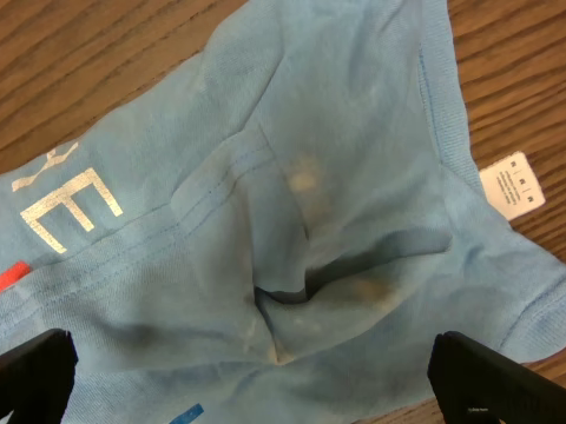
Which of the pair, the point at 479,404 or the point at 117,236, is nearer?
the point at 479,404

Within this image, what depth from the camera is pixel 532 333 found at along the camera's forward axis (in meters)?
0.169

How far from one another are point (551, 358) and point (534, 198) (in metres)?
0.076

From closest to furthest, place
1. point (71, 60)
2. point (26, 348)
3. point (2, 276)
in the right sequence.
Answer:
point (26, 348), point (2, 276), point (71, 60)

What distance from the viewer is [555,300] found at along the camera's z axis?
0.169 metres

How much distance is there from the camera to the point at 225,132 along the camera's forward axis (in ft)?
0.484

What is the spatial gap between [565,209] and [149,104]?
0.186 meters

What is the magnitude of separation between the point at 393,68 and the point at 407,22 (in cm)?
1.9

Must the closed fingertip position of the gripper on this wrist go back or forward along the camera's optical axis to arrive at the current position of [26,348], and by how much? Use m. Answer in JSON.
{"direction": "back", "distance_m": 0.020}

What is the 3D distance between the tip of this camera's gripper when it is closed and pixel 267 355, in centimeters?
7.2

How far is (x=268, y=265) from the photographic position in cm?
15.9

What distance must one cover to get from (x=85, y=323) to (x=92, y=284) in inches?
0.61

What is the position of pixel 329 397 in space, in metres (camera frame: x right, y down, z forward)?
(0.021, 0.084, 0.175)

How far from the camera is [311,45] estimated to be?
15.1cm

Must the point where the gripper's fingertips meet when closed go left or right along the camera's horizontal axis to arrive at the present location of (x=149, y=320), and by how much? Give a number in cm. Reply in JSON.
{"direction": "left", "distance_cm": 4.7}

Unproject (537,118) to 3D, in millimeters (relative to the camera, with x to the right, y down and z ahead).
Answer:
(111, -41, 176)

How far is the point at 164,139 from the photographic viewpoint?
142 mm

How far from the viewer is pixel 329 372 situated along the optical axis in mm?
174

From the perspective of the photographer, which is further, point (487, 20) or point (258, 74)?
point (487, 20)

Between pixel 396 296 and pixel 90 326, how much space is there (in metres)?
0.121

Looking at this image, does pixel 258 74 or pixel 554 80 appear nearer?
pixel 258 74

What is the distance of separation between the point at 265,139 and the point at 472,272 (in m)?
0.107

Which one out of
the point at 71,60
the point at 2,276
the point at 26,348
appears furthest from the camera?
the point at 71,60

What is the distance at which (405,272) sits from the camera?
15.5 cm

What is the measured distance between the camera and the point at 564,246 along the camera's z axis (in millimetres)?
183

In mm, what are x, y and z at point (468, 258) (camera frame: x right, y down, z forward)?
(80, 20, 173)

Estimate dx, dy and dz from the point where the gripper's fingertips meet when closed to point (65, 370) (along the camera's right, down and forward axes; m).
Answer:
(-0.044, 0.004, -0.007)
